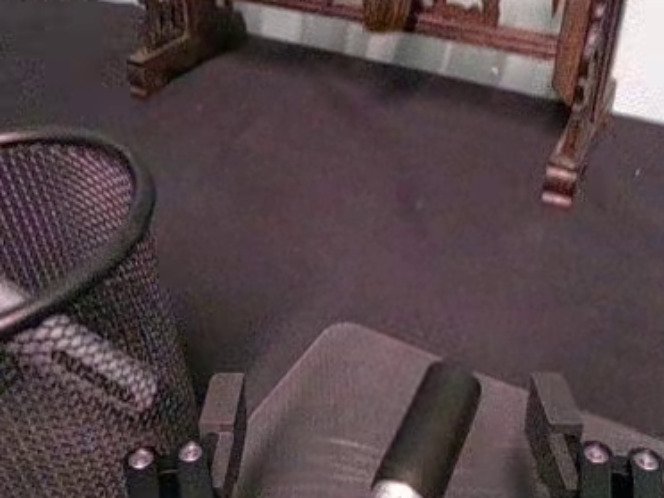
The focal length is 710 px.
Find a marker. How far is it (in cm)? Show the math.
Pixel: (413, 443)
Endpoints: (391, 442), (454, 467)
Size in the image = √((454 − 391)² + (467 − 442)²) = 68 px
Real size ≈ 2.0 cm
Distance from the camera = focal length × real size ÷ size in the image = 710 × 2.0 ÷ 68 = 20.9 cm
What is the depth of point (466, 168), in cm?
34.9
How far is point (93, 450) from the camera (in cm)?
17.0
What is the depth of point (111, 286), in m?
0.158
